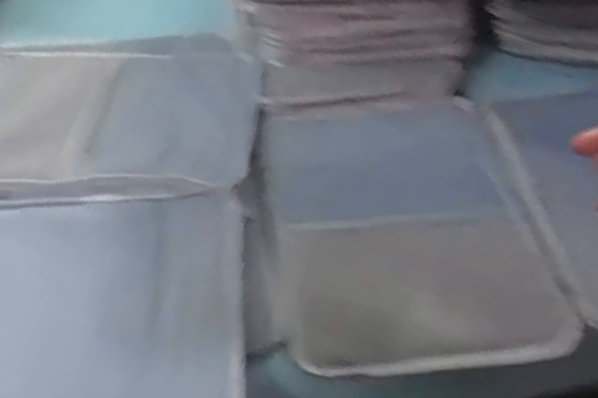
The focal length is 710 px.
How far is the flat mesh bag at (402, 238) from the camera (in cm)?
64.9
